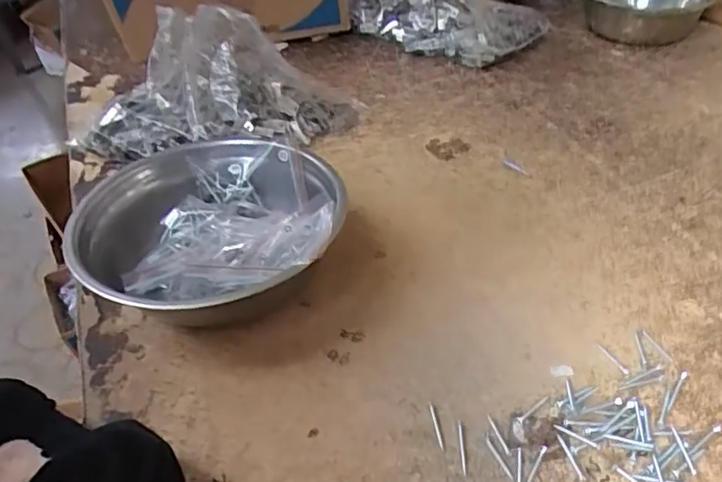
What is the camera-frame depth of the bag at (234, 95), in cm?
58.3
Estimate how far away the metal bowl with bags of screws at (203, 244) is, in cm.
45.0
